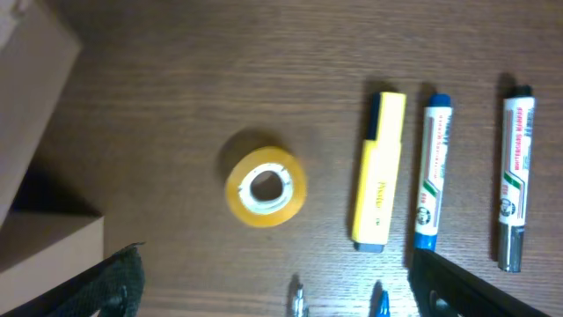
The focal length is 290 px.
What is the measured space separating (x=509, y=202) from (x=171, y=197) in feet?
0.831

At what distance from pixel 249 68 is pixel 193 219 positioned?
0.122m

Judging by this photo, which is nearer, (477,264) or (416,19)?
(416,19)

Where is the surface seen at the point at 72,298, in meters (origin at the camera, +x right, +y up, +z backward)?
(-0.046, -0.031, -0.063)

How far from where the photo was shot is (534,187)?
22.2cm

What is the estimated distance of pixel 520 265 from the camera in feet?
0.713

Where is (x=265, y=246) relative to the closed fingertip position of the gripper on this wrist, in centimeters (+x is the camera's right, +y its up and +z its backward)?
(-1.1, -3.5, -13.0)

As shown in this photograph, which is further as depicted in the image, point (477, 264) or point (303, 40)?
point (477, 264)

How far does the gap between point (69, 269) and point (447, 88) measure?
293 mm

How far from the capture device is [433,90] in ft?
0.689

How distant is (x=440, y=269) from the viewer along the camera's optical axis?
0.256ft

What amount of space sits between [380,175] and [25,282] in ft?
0.726

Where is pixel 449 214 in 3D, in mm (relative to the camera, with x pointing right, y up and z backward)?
(135, -45, -224)

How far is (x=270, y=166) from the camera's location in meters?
0.198

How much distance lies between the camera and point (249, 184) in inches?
7.87

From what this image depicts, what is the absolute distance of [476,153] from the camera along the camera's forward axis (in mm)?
217

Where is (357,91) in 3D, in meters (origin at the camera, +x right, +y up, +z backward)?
(0.058, 0.049, -0.209)

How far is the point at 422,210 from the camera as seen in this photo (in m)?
0.210

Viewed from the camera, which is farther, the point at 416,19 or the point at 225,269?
the point at 225,269

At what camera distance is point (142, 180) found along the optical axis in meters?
0.215

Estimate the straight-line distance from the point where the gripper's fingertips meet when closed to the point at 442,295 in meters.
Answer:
0.048

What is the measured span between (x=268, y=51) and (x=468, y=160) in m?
0.173

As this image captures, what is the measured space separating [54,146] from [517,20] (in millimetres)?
351

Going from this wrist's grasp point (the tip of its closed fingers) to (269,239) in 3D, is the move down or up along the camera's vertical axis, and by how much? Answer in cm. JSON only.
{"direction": "down", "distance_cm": 3.0}

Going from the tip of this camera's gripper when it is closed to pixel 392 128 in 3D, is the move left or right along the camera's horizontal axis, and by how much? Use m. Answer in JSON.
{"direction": "right", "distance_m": 0.079}
